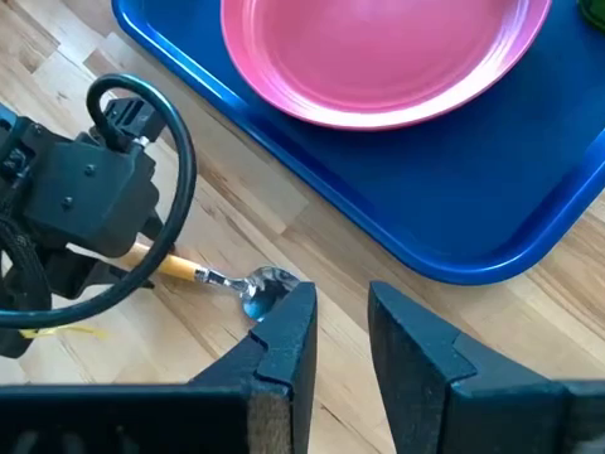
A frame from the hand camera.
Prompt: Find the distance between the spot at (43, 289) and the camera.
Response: Approx. 22.6 cm

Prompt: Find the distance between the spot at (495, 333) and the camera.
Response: Approx. 27.1 cm

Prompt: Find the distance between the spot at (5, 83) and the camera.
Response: Approx. 42.8 cm

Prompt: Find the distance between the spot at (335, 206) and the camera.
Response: Approx. 29.8 cm

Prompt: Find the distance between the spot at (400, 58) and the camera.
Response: Approx. 32.1 cm

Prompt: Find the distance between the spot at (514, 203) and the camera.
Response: Approx. 28.7 cm

